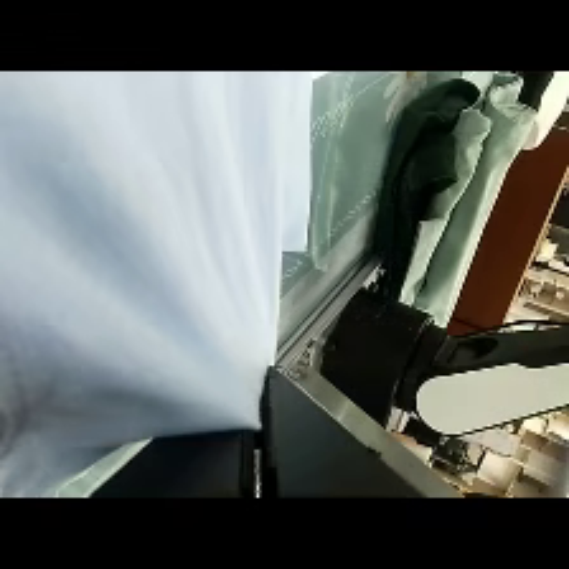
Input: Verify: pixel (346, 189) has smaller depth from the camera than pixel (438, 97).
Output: Yep
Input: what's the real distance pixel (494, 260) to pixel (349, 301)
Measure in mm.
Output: My estimate is 3474mm.
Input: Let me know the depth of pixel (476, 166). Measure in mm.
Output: I'd say 558mm.
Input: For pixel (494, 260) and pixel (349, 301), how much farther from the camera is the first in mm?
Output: That's about 3201mm.
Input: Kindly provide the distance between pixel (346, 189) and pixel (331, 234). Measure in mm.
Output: Estimated: 39mm.
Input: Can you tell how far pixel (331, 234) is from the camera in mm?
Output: Approximately 498mm.
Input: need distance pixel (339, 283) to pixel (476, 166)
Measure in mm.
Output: 165mm
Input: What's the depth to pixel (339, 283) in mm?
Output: It's roughly 562mm from the lens.
